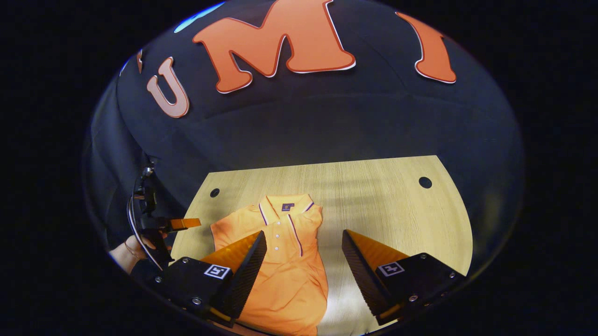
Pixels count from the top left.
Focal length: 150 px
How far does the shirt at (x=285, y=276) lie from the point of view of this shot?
11.3 inches

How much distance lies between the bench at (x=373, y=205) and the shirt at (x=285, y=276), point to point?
12.9 inches

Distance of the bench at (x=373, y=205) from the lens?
15.4 inches

